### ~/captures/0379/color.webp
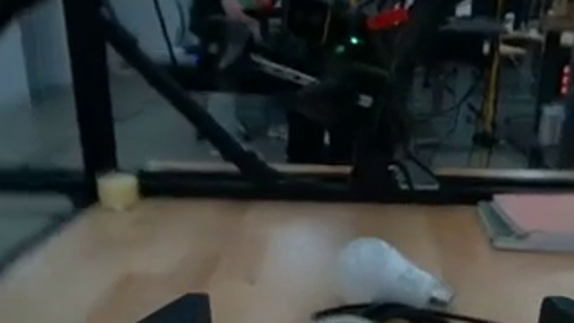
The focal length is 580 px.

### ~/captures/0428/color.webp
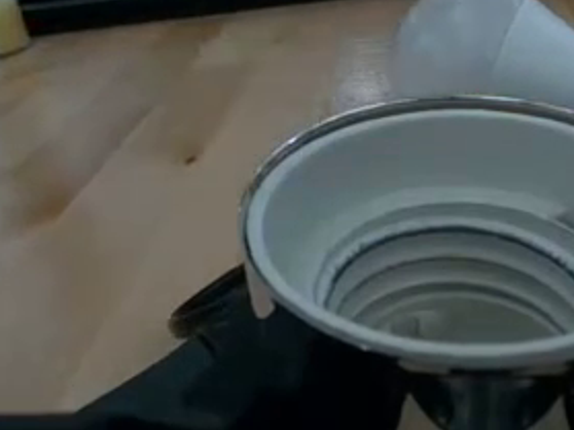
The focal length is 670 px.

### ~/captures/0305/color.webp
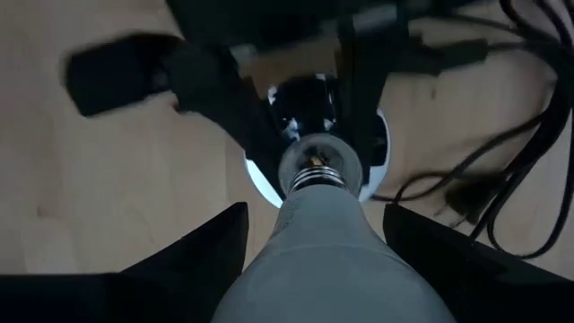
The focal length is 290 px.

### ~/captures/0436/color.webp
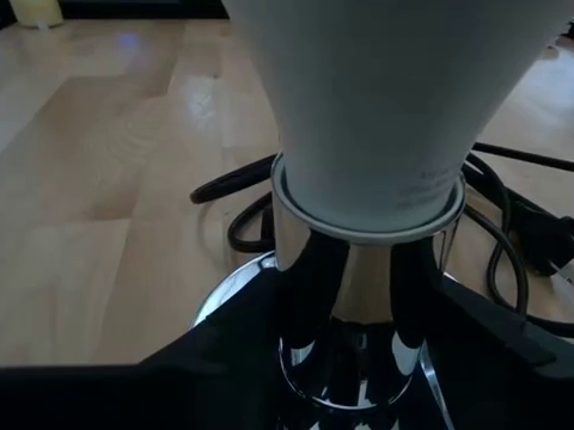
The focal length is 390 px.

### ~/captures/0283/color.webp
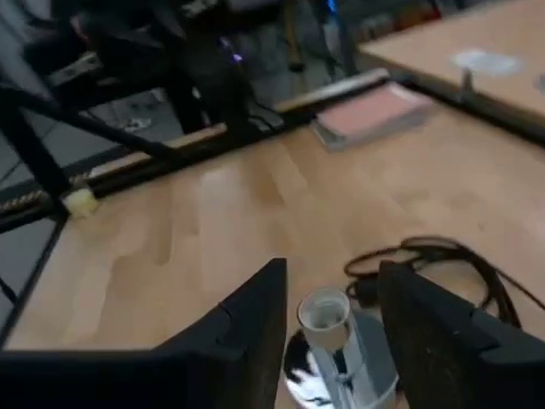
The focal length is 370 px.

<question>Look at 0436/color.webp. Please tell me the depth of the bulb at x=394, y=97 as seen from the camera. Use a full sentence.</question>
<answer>The estimated depth of the bulb at x=394, y=97 from the camera is 5.1 centimeters.</answer>
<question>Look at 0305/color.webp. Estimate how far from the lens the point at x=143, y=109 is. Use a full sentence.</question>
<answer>The distance from the camera to the point at x=143, y=109 is 21.2 centimeters.</answer>
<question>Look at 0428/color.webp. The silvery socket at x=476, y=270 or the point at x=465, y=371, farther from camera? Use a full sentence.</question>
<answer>Of the silvery socket at x=476, y=270 and the point at x=465, y=371, the camera is farther from the silvery socket at x=476, y=270.</answer>
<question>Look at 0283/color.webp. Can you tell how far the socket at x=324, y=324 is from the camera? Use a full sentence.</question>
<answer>The socket at x=324, y=324 has a depth from the camera of 26.2 centimeters.</answer>
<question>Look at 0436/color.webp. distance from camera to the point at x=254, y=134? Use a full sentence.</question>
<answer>The point at x=254, y=134 is at a depth of 27.3 centimeters.</answer>
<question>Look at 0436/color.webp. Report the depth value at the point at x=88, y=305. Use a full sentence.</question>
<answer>From the lens, the point at x=88, y=305 is about 15.3 centimeters away.</answer>
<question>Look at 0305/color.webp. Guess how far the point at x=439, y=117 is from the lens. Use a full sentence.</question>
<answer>The point at x=439, y=117 has a depth from the camera of 20.7 centimeters.</answer>
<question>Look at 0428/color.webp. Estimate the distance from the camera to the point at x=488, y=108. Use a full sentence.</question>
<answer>Along the camera's viewing axis, the point at x=488, y=108 is 10.9 centimeters out.</answer>
